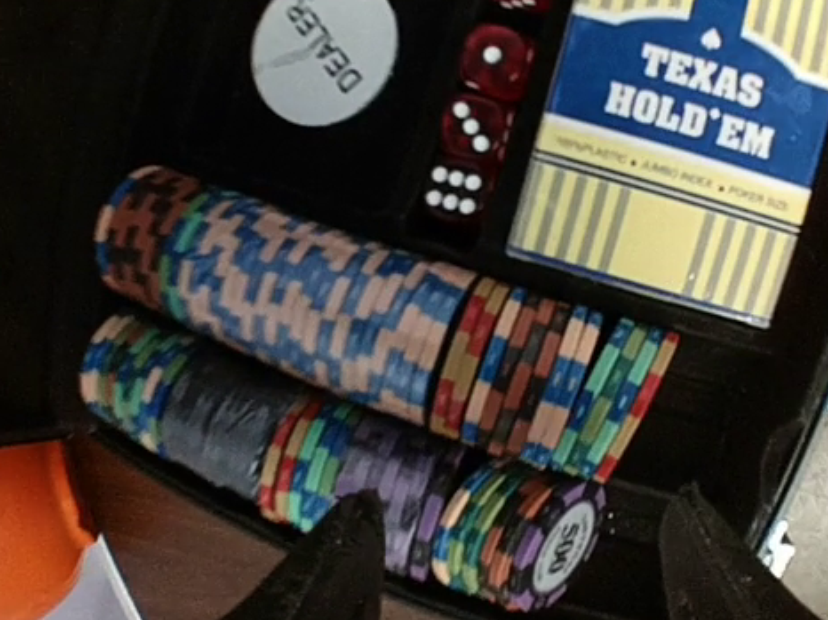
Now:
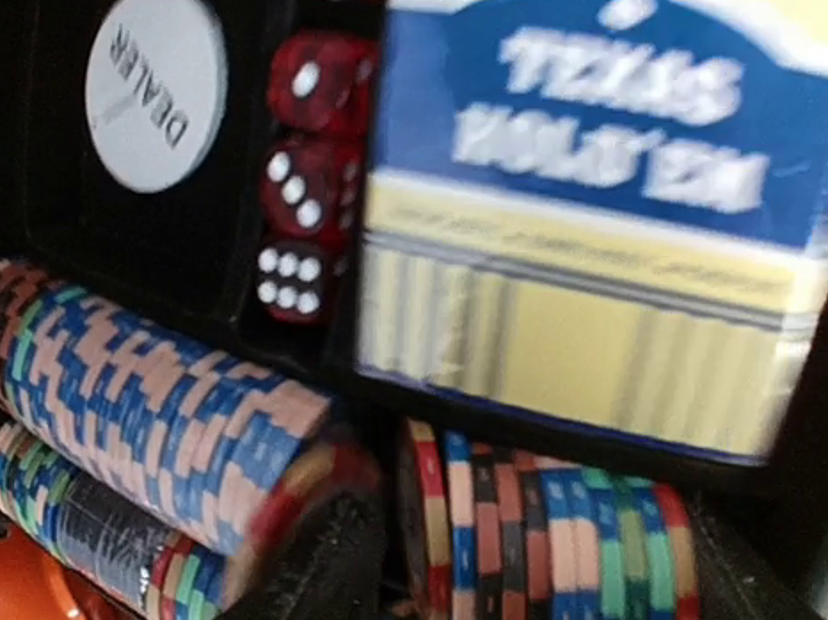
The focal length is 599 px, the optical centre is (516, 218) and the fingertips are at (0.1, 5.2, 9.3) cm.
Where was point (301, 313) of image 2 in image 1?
[461, 214]
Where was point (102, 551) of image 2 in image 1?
[218, 422]
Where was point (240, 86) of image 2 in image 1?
[409, 58]
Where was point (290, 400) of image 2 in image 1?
[450, 269]
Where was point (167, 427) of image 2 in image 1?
[351, 280]
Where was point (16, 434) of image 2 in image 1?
[126, 324]
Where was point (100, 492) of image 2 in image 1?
[224, 368]
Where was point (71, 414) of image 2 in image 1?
[246, 277]
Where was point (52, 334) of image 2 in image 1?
[226, 216]
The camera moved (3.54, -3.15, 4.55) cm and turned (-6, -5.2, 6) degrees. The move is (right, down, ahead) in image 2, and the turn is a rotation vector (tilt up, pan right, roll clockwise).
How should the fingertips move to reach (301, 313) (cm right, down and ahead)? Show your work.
In image 1: (461, 214)
Lens distortion: small
With the camera's turn undone = (461, 214) rotated by (6, 5.2, -6) degrees = (512, 154)
Parallax in x = 512 - 301 = 211 px
Pixels from centre = 512 - 516 = -4 px
Depth = (focal length * move right - pixels from centre * move ahead) / parallax = (599 * 3.54 - (-4) * 4.55) / 211 = (2120.46 - (-18.2)) / 211 = 2138.66 / 211 = 10.1 cm
Right of the camera ≈ -3.8 cm
Down from the camera ≈ 1.7 cm
Offset = (right, down, depth) - fingertips = (-3.8, 1.7, 10.1) - (0.1, 5.2, 9.3) = (-3.9, -3.5, 0.8) cm
Is that point where the fingertips would close? no
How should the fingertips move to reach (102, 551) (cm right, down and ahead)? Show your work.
In image 1: (218, 422)
Lens distortion: too large to triangulate
Depth ≈ 9.6 cm
Right of the camera ≈ -9.2 cm
Down from the camera ≈ 7.4 cm
Offset = (right, down, depth) - fingertips = (-9.2, 7.4, 9.6) - (0.1, 5.2, 9.3) = (-9.3, 2.2, 0.3) cm
Is that point where the fingertips would close? no
